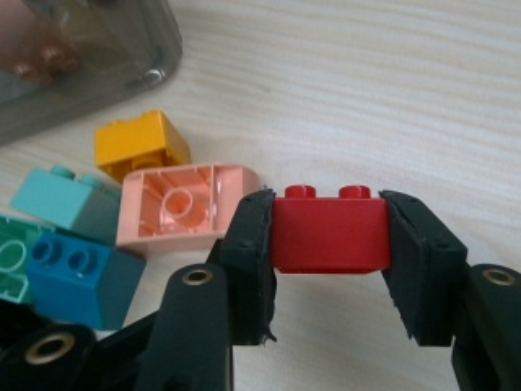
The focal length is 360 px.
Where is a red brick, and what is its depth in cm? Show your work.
Position in the image: (328, 233)
Edges: (330, 197), (330, 272)
Span in pixels = 272 − 197 = 75 px
Real span ≈ 2.0 cm
Distance from the camera = focal length × real span / span in pixels = 360 × 2.0 / 75 = 9.6 cm
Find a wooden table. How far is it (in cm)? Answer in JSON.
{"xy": [481, 98], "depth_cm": 17.8}
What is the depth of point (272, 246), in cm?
9.2
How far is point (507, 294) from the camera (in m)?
0.064
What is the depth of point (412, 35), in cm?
19.7
